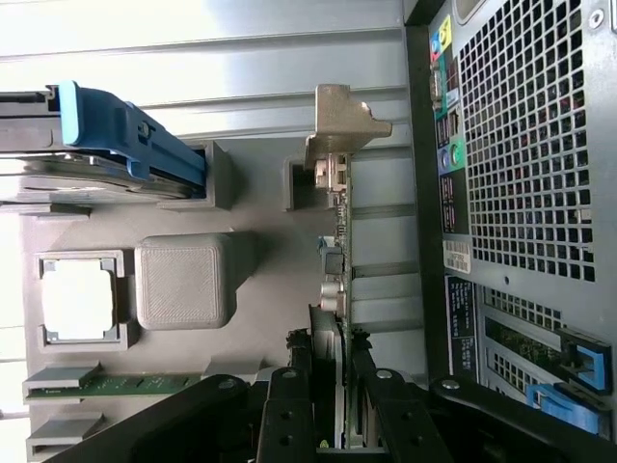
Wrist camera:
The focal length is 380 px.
Please tell me whether point (420,197) or point (109,102) is farther from the camera. Answer in a sentence.
Point (420,197) lies farther out.
Determine whether point (314,39) is positioned farther from the camera than point (483,214). Yes or no?
Yes
Tell me how far it is between point (581,297) and point (408,348). Tell me briefly.
151 millimetres or so.
how far is point (155,394) from point (314,39) in real life
Answer in a sentence.
It's about 250 millimetres.
Say the depth of point (581,297). Answer in a sentence.
It's roughly 126 millimetres from the lens.
